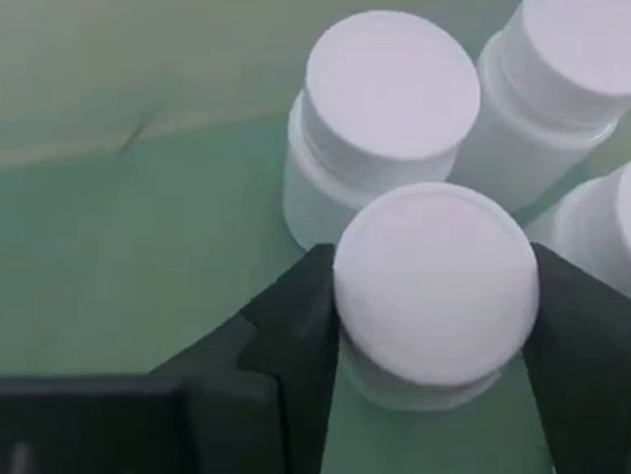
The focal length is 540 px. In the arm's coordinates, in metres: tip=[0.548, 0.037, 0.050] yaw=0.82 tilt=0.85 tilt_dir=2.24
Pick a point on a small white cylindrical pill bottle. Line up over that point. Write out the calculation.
Small white cylindrical pill bottle: pixel (434, 292)
Going straight down, the gripper lands at: (419, 288)
Offset right in the image ≈ -0.002 m
Offset up in the image ≈ -0.006 m
Image right, in the arm's axes = (cos(yaw), sin(yaw)) = (cos(0.82), sin(0.82)) = (0.682, 0.731)
Image up, in the arm's axes = (-sin(yaw), cos(yaw)) = (-0.731, 0.682)
Move = offset right × image right + offset up × image up = -0.002 × (0.682, 0.731) + (-0.006) × (-0.731, 0.682) = (0.003, -0.006) m
Target = tip + move = (0.548, 0.037) + (0.003, -0.006) = (0.551, 0.031) m
Distance to move = √(0.003² + (-0.006)²) = 0.007 m
Already lined up (within 0.02 m)? 0.007 < 0.02, so yes
